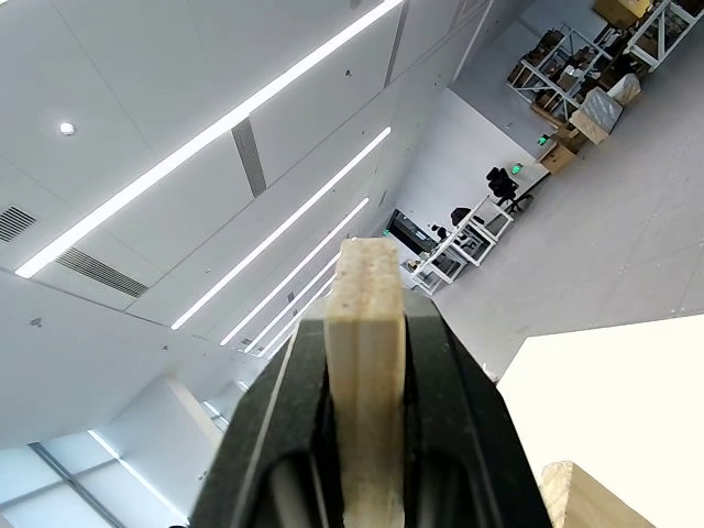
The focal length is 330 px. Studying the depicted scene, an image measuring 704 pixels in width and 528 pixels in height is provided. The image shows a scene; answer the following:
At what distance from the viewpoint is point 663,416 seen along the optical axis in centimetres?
38.5

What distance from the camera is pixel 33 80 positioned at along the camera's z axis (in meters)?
1.420

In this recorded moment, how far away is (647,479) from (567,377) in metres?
0.237

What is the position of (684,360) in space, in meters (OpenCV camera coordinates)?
(0.400, 0.100, 0.413)

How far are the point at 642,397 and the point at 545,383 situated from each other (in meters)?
0.193

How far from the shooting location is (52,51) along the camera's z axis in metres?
1.408

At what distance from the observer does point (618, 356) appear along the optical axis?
515 mm

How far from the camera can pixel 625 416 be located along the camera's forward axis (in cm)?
43.0

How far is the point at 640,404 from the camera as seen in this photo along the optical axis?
0.422 metres

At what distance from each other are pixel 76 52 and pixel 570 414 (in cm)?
225.2

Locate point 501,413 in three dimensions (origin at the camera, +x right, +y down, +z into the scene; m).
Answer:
(0.025, 0.025, 0.062)

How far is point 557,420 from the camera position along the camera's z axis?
1.724ft

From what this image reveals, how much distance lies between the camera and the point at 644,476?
35.5 cm

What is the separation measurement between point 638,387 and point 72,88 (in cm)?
232.5

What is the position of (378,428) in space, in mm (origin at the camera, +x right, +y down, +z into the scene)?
(3, 29, 65)

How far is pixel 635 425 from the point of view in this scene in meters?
0.410

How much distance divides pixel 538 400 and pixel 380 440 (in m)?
0.643

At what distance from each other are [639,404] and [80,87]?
2.334 metres
